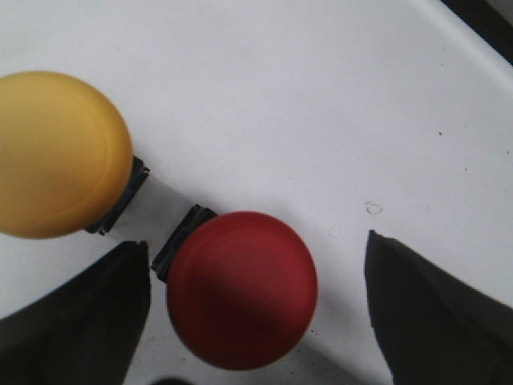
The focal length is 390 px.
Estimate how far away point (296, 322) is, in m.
0.10
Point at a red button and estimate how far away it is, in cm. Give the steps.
Pixel: (243, 280)
Edges: (242, 212), (242, 369)
Span in pixels = 369 - 212 = 157 px
Actual span: about 3.8 cm
Distance from the camera = focal length * actual span / span in pixels = 390 * 3.8 / 157 = 9.4 cm
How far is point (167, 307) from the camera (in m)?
0.10
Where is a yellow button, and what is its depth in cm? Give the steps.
Pixel: (66, 144)
Edges: (66, 75), (66, 233)
Span in pixels = 233 - 75 = 158 px
Actual span: about 3.7 cm
Distance from the camera = focal length * actual span / span in pixels = 390 * 3.7 / 158 = 9.1 cm
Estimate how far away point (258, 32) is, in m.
0.19
